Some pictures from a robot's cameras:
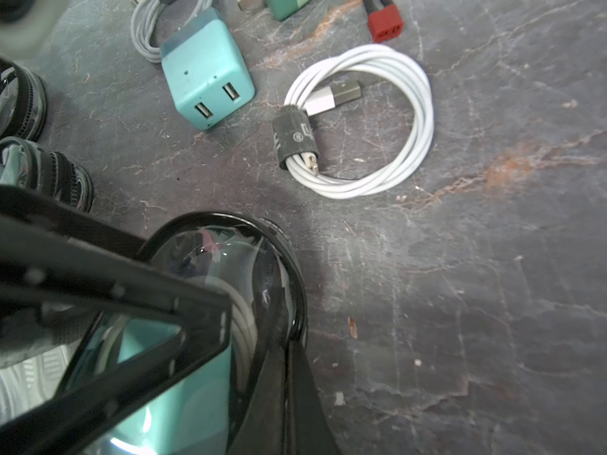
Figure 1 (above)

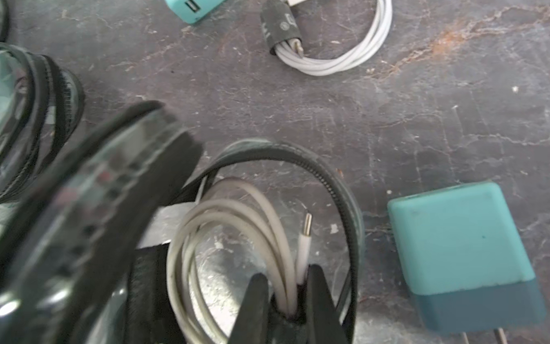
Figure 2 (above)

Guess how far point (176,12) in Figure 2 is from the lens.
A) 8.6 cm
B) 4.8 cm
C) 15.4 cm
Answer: C
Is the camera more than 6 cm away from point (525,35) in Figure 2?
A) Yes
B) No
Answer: A
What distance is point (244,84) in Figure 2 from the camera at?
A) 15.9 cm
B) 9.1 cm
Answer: A
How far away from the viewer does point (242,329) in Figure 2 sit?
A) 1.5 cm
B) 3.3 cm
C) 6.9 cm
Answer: C
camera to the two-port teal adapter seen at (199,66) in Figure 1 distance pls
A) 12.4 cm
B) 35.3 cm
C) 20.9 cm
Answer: A
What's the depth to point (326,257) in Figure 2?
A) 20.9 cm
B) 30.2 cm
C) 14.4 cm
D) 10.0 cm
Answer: C
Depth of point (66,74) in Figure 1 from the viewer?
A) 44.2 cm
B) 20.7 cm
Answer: B
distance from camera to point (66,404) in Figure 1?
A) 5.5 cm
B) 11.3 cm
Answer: A
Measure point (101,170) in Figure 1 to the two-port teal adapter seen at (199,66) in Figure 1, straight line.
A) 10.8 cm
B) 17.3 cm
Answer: A
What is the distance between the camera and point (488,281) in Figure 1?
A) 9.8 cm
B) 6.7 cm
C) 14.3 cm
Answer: A
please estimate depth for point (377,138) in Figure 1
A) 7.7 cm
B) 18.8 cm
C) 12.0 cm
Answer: C
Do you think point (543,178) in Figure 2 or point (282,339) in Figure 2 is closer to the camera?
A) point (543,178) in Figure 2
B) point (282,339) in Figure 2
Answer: B
